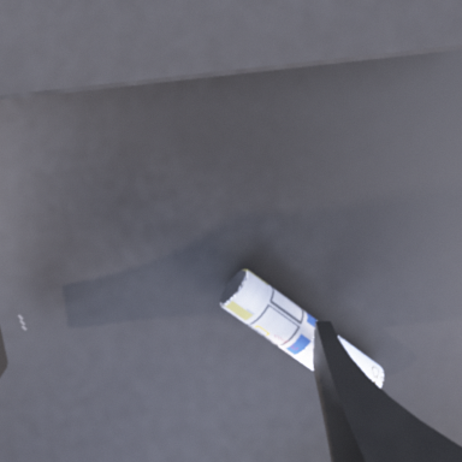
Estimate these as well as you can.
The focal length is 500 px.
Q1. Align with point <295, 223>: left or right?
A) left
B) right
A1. B

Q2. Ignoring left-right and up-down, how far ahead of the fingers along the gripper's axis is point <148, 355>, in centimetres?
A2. 1.1 cm

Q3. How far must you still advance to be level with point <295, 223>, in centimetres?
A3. 1.1 cm

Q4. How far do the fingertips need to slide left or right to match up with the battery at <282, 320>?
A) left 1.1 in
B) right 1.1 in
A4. B

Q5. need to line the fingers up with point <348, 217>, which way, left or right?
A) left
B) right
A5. B

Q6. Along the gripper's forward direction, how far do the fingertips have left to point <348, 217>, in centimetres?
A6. 1.1 cm

